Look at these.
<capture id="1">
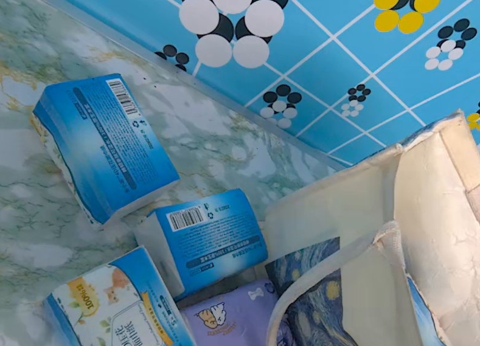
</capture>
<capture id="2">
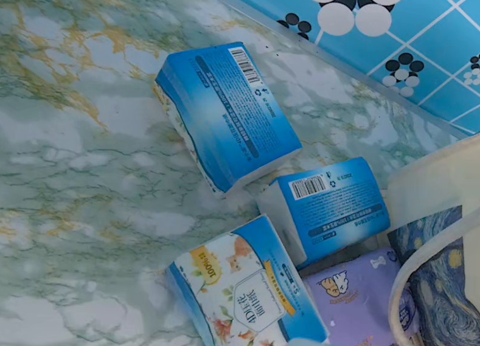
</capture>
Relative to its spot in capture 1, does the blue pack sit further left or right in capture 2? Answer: right
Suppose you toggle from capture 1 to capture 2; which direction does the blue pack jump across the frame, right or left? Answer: right
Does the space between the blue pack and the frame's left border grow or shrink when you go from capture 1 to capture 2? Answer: grow
